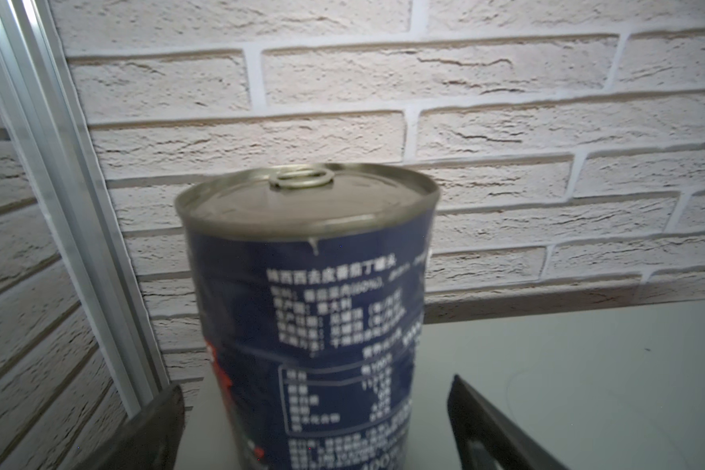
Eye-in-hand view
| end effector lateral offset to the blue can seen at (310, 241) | Left by 1 mm. |
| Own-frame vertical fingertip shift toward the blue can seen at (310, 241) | Up. |
